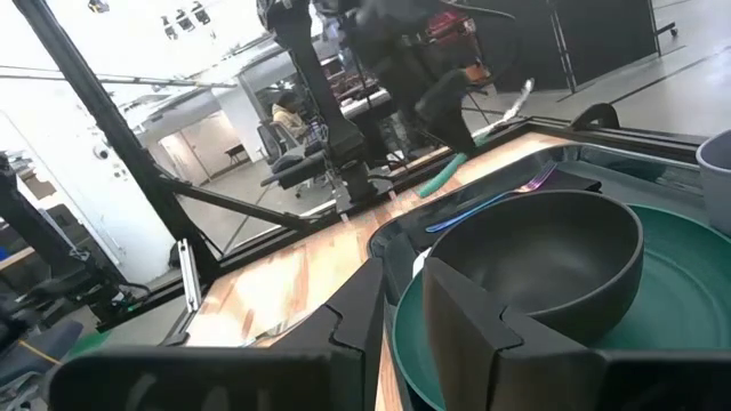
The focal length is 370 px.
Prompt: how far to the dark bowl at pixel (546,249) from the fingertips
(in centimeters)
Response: 26.1 cm.

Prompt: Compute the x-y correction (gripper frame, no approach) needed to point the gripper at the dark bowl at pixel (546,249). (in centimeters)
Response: Right 14.6 cm / down 9.2 cm.

